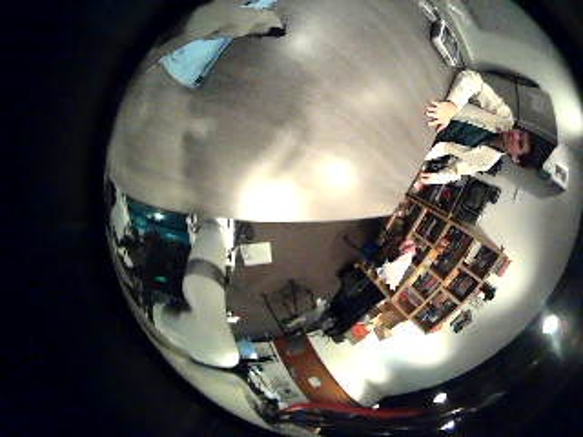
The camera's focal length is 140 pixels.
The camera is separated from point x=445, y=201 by 1.6 metres.
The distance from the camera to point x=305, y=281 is 1.6 metres.
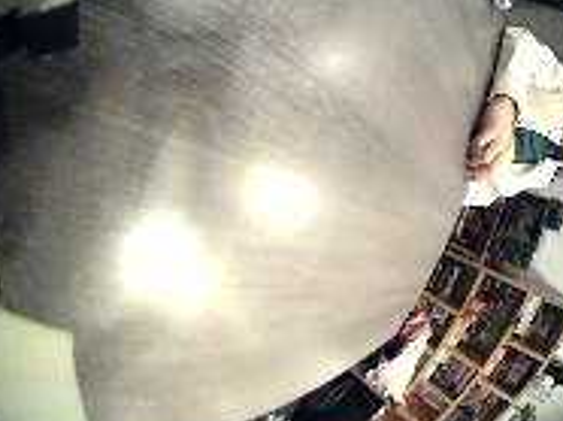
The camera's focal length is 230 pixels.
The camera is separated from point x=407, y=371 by 1.0 metres.
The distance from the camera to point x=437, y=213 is 0.3 metres.
